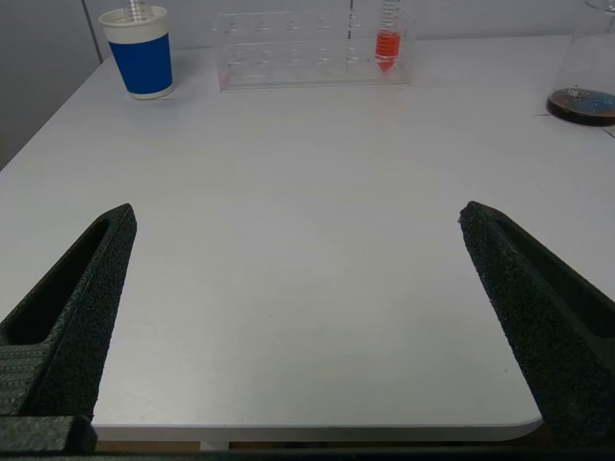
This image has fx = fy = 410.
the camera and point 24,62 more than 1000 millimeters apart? No
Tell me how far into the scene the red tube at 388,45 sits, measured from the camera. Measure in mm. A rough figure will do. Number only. 508
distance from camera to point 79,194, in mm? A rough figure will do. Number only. 360
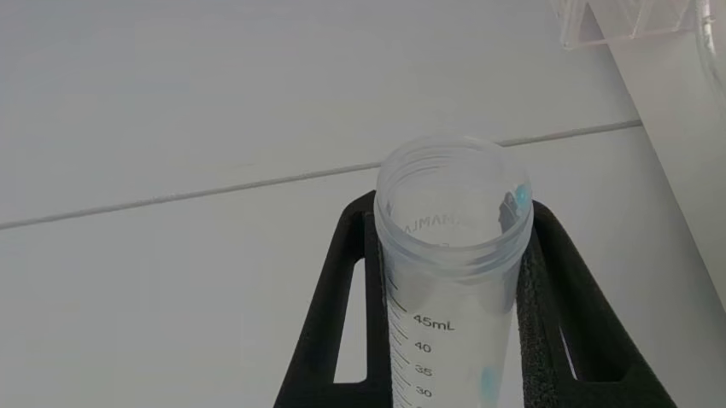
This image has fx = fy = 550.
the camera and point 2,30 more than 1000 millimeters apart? No
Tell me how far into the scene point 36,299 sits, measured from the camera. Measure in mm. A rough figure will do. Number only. 423
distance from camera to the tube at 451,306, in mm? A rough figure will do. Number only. 112
